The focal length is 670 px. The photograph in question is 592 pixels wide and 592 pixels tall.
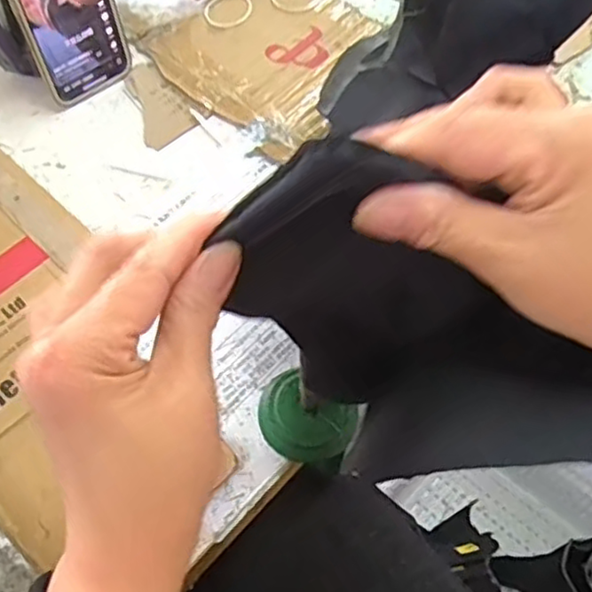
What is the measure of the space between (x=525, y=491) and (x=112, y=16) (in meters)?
0.967

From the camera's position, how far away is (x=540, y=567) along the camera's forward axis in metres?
1.049

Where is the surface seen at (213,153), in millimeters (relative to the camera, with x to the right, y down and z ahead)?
(-68, -115, 546)

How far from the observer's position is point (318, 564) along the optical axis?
1.416ft

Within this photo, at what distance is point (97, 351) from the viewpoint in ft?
0.713

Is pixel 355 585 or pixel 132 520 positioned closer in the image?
pixel 132 520

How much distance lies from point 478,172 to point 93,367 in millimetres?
148

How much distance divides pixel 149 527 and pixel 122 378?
5.1cm

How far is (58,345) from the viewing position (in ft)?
0.710

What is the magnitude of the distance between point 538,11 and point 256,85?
0.222 meters

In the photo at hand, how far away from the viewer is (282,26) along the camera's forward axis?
0.622 meters

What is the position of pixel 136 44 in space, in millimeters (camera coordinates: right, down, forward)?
(-145, -225, 609)

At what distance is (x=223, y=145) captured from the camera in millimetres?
549

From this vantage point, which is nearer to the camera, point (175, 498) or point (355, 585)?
point (175, 498)

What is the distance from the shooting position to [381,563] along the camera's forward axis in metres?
0.433

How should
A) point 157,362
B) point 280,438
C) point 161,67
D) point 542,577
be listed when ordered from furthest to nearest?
1. point 542,577
2. point 161,67
3. point 280,438
4. point 157,362

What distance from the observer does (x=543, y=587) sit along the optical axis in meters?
1.041

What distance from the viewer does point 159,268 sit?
0.236 m

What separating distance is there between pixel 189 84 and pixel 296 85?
0.300 feet

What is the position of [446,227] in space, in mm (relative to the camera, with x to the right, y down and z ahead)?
(54, -24, 248)

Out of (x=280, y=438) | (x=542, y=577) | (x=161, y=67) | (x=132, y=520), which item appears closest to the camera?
(x=132, y=520)

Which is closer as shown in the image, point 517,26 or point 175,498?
point 175,498

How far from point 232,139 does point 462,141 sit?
1.109 ft
